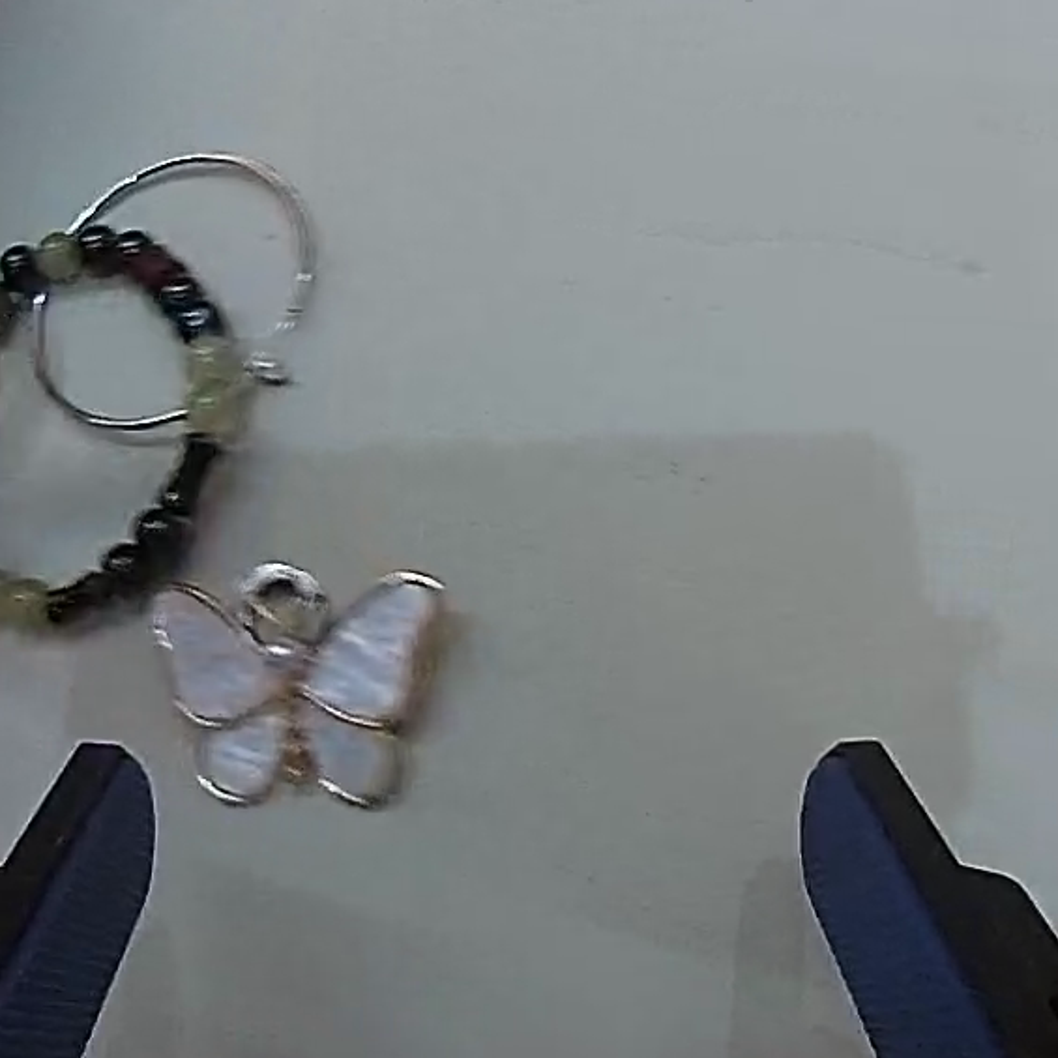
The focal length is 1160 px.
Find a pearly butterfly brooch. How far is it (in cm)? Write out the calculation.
Location: (291, 688)
Endpoints: (295, 782), (298, 571)
Apparent span = √((298 − 295)² + (782 − 571)²) = 211 px
Physical span ≈ 2.9 cm
Depth = focal length × physical span ÷ apparent span = 1160 × 2.9 ÷ 211 = 15.9 cm
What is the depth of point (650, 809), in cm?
13.7
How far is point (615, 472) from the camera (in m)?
0.154
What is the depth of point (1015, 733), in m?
0.130
